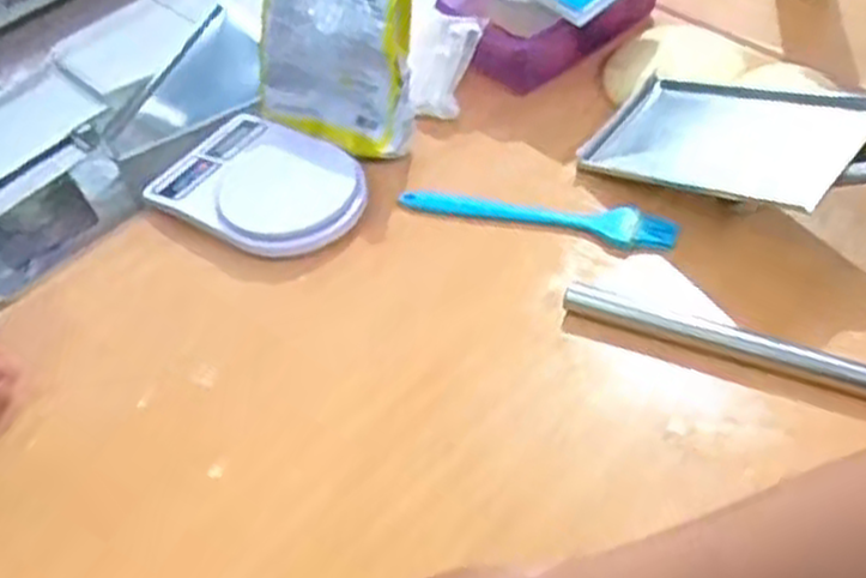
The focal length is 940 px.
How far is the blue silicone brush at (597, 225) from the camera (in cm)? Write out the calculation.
Edge pixels: (400, 205), (679, 227)
Real size across the line of sight ≈ 24.9 cm
Size in the image = √((679 − 400)² + (227 − 205)²) = 280 px
Distance from the camera = focal length × real size / size in the image = 940 × 24.9 / 280 = 83.6 cm
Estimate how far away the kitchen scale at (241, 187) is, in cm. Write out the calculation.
Edge pixels: (188, 151), (349, 232)
Real size across the line of sight ≈ 16.5 cm
Size in the image = √((349 − 188)² + (232 − 151)²) = 180 px
Distance from the camera = focal length × real size / size in the image = 940 × 16.5 / 180 = 86.2 cm
